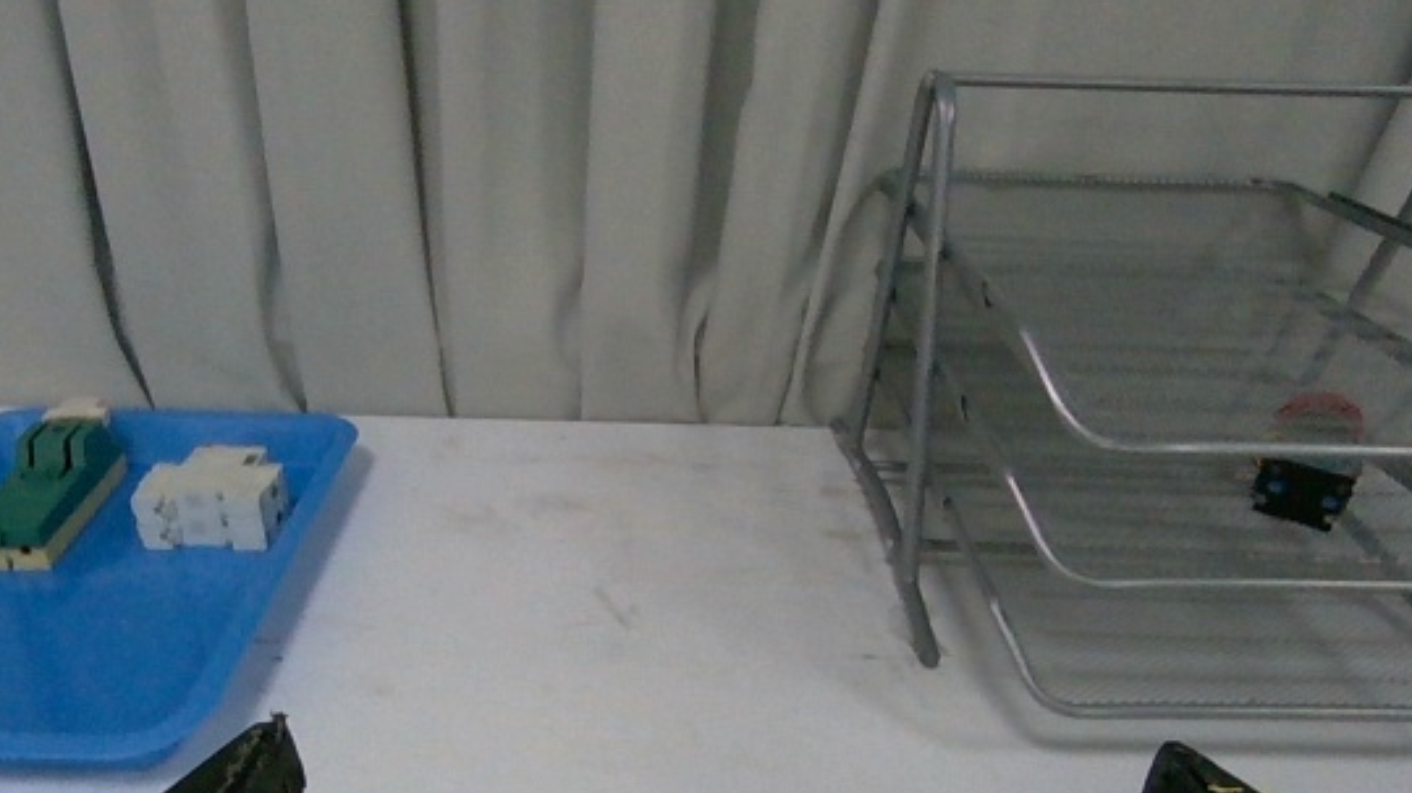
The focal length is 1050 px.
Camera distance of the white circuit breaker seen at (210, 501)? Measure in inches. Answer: That's 24.0 in.
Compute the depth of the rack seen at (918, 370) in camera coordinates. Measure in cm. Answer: It's about 54.1 cm away.
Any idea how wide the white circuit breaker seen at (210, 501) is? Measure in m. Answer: 0.088 m
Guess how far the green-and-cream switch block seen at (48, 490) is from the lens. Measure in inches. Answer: 24.5 in.
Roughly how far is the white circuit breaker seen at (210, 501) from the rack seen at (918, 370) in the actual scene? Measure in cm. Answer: Close to 40.4 cm.
